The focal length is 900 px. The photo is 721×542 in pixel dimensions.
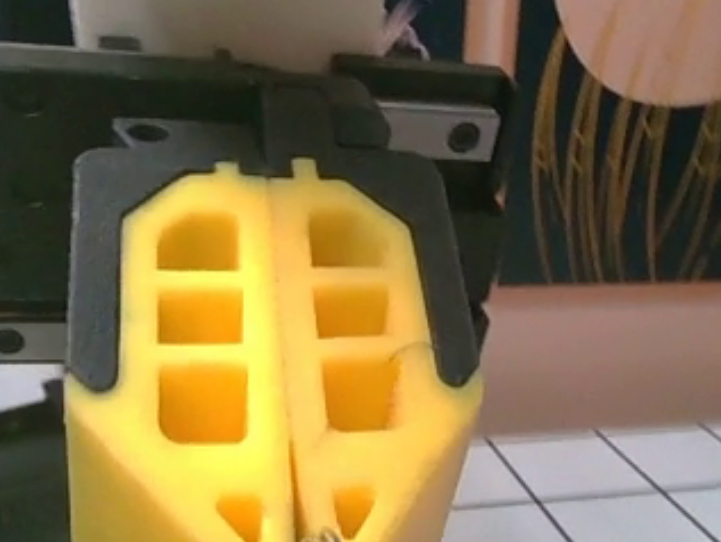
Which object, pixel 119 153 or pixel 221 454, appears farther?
pixel 119 153

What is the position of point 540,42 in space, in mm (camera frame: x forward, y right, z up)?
(762, 148, 189)

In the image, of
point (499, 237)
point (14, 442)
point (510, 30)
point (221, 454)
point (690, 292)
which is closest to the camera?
point (221, 454)

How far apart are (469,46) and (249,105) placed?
0.641 meters

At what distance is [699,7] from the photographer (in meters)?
0.786

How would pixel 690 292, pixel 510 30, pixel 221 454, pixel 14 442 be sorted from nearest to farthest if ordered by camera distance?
pixel 221 454, pixel 14 442, pixel 510 30, pixel 690 292

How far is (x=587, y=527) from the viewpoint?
622mm

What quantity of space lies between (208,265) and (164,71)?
32 millimetres

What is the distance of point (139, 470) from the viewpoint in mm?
95

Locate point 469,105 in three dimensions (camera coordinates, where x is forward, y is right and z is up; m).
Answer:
(0.161, 0.019, 0.029)

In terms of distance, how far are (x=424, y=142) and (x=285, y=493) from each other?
8.2cm

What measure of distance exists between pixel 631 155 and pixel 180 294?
2.461 feet

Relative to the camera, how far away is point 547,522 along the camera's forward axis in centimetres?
62.6

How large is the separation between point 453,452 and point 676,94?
2.501 feet

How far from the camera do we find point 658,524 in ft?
2.063

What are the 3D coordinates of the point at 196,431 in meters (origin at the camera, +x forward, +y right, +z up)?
(0.106, -0.020, -0.019)

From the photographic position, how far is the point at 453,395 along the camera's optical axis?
0.360 feet

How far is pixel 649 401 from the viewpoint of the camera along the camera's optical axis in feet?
2.818

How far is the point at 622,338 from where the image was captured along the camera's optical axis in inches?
33.11

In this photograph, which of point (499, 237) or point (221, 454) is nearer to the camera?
point (221, 454)

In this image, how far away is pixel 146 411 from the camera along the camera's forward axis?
9.9 centimetres

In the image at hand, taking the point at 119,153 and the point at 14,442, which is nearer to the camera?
the point at 119,153

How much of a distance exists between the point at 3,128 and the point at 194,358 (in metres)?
0.053
